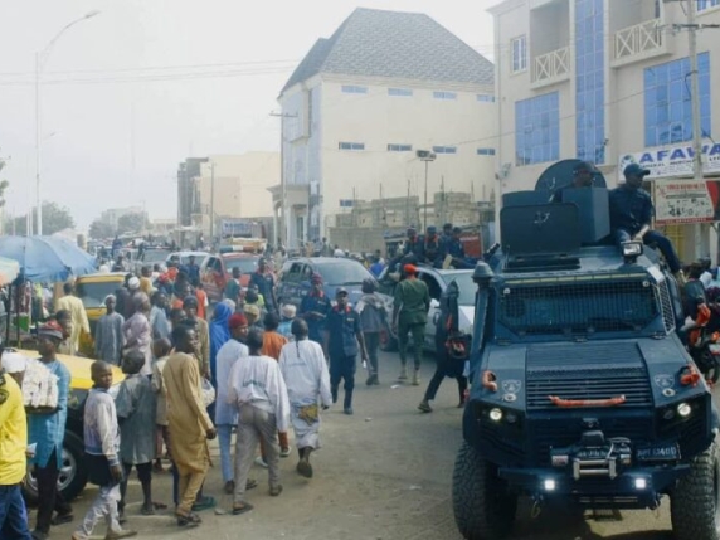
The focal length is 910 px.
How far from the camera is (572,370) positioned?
6.76 meters

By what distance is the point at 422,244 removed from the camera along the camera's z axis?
1978 centimetres

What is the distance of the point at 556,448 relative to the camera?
649 centimetres

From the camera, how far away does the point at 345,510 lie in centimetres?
820

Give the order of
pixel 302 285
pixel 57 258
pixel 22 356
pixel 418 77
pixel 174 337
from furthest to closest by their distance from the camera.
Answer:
pixel 418 77 → pixel 302 285 → pixel 57 258 → pixel 174 337 → pixel 22 356

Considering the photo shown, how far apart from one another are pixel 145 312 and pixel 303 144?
41622mm

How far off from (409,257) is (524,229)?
9.11 m

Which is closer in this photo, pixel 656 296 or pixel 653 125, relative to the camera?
pixel 656 296

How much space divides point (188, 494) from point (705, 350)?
5.79 meters

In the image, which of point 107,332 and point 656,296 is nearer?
point 656,296

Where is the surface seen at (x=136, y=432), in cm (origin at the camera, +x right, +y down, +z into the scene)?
(-194, 141, 786)

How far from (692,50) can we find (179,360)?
1585 centimetres

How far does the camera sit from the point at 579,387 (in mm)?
6661

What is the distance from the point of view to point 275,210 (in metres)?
55.5

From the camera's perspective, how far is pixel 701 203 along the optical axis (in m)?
18.0

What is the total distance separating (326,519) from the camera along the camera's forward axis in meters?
7.95

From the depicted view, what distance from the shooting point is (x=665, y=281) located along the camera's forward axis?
26.3 feet

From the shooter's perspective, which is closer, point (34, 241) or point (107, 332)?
point (107, 332)

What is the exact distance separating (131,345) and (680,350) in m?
7.04

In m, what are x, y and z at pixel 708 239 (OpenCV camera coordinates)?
(8.68, -0.75, 22.56)

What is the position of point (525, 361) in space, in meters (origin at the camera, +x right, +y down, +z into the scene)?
(1.29, 0.72, 7.07)

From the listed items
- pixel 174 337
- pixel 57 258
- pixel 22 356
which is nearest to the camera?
pixel 22 356

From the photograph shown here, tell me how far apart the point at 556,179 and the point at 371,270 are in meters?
12.5
